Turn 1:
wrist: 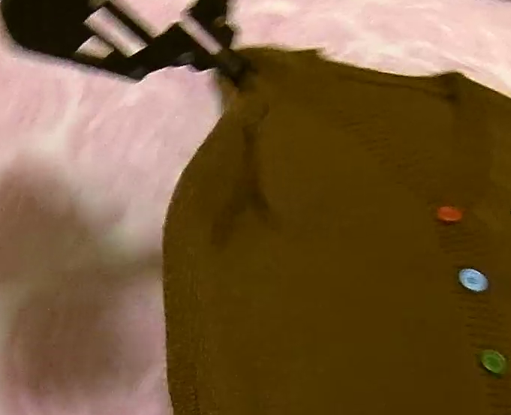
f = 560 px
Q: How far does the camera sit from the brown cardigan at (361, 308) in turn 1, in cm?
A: 34.7
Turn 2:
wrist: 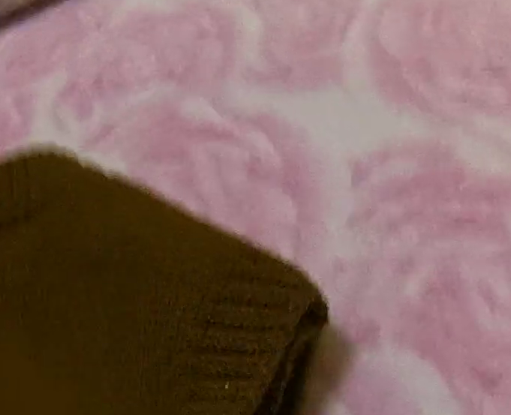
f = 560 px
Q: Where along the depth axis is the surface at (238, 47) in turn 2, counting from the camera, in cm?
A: 31.1
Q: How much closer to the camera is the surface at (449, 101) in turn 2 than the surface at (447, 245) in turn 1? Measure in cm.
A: 17.1
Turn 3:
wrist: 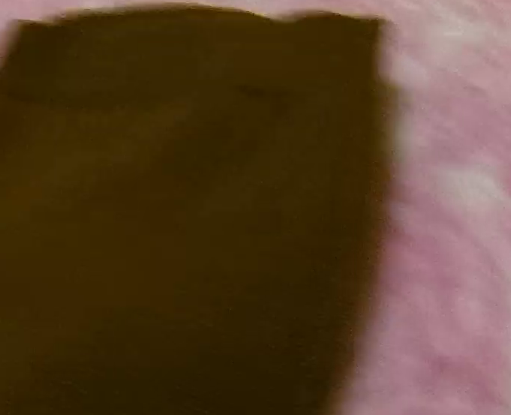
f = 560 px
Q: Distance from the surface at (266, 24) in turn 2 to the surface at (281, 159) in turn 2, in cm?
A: 11.9
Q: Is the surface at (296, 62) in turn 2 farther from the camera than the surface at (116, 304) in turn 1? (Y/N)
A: N
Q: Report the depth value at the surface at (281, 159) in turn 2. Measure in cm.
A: 23.7
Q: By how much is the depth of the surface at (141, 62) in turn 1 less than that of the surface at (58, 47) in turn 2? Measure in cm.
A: 10.7
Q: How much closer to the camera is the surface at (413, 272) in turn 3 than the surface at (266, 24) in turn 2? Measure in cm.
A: 11.1
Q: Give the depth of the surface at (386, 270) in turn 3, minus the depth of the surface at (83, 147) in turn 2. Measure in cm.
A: -8.1
